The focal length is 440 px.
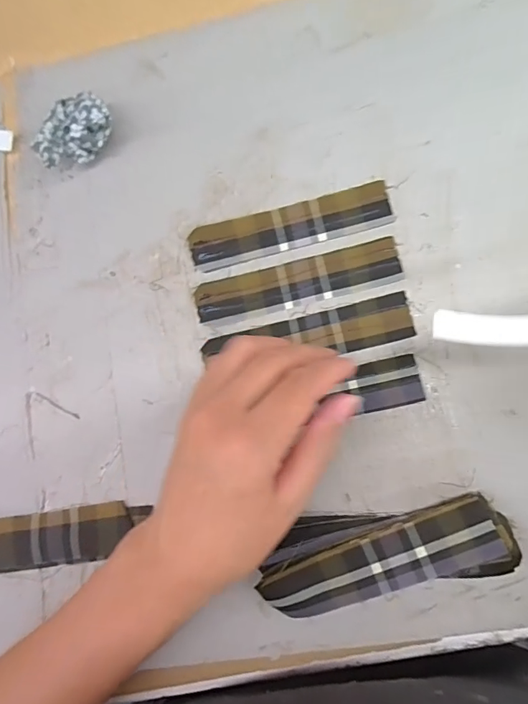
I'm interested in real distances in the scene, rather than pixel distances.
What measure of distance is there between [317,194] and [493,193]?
4.62 inches

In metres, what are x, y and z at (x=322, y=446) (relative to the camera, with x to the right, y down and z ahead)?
(0.028, 0.045, 0.213)

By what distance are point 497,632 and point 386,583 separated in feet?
0.247

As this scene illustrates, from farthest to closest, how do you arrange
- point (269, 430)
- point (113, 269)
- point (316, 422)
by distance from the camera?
point (113, 269)
point (316, 422)
point (269, 430)

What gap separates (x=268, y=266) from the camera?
31.0cm

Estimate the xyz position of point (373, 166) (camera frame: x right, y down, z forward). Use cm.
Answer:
(7.7, -13.0, 31.1)

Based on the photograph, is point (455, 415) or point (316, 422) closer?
point (316, 422)

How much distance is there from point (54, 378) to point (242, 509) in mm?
196

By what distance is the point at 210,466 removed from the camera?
190mm

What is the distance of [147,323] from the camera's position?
1.035 feet

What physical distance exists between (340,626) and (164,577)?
140mm

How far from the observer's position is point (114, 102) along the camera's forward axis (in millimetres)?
333

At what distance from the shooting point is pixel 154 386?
30.9cm

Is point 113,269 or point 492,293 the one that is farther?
point 113,269

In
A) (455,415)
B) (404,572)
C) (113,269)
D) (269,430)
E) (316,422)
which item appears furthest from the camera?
(113,269)

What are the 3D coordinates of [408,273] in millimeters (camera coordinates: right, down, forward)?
(98, -53, 300)

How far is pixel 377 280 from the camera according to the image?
302 millimetres

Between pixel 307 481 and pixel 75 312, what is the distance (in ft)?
0.693

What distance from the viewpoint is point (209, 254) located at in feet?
1.028

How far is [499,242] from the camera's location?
29.5cm

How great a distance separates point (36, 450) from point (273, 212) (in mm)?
235

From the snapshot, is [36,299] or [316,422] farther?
[36,299]

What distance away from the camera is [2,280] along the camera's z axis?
32.8 centimetres
